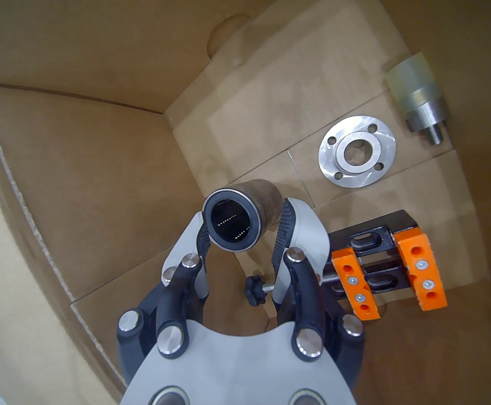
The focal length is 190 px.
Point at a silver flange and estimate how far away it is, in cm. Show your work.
Location: (356, 152)
Edge pixels: (357, 116), (357, 187)
Apparent span = 187 − 116 = 71 px
Actual span ≈ 5.9 cm
Distance = focal length × actual span ÷ apparent span = 190 × 5.9 ÷ 71 = 15.8 cm
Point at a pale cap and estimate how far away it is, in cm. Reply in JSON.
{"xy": [418, 100], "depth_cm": 11.6}
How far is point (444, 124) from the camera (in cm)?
13.3
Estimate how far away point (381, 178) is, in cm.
15.5
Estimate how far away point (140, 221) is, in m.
0.15
